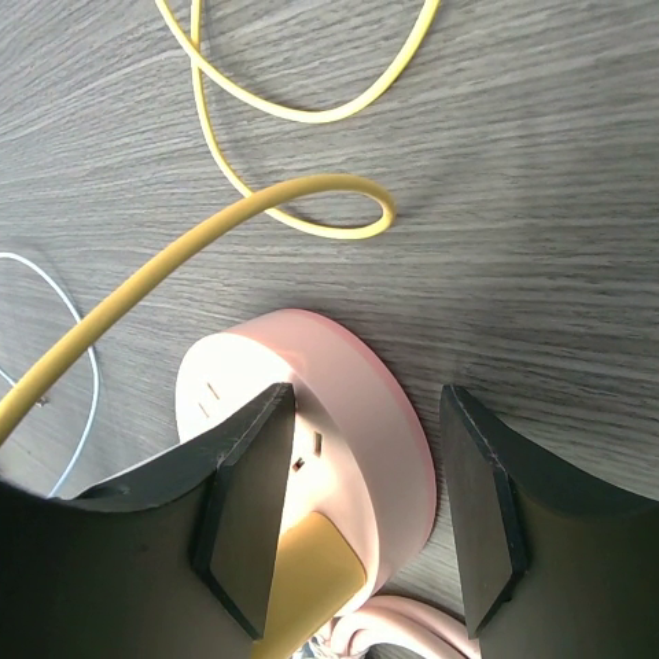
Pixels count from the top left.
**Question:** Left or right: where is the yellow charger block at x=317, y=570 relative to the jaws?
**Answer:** Left, no doubt.

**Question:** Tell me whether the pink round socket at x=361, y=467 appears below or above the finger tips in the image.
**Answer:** In the image, the pink round socket at x=361, y=467 is below the finger tips.

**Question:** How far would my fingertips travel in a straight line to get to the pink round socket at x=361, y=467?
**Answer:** I'd put it at 0.8 inches.

